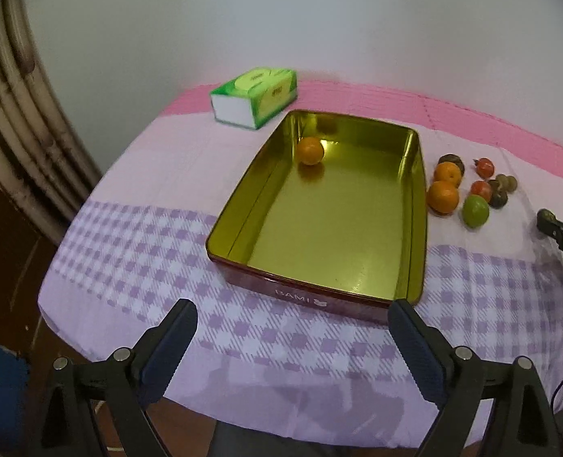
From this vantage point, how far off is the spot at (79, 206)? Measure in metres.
0.853 m.
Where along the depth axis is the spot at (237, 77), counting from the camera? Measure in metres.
0.376 m.
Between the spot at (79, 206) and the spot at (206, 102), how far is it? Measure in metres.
0.859 m.
